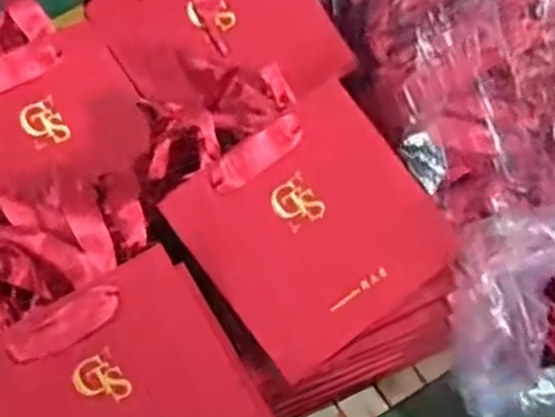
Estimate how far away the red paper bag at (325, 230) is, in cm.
45.0
